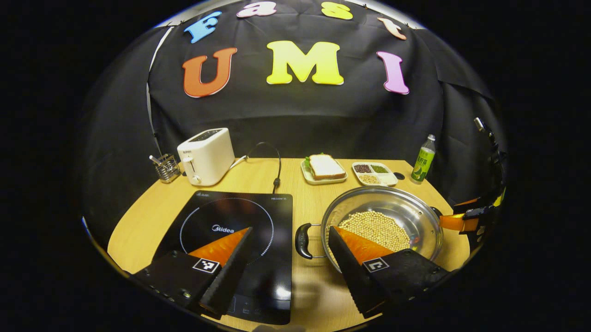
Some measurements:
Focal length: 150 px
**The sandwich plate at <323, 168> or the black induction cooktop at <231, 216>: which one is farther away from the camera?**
sandwich plate

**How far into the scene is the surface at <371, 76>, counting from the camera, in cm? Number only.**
49.5

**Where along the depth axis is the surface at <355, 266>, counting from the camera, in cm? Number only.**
7.4

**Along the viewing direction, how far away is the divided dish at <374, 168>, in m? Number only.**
0.500

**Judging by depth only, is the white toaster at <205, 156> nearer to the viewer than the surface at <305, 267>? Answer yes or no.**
no

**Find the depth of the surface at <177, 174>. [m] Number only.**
0.458

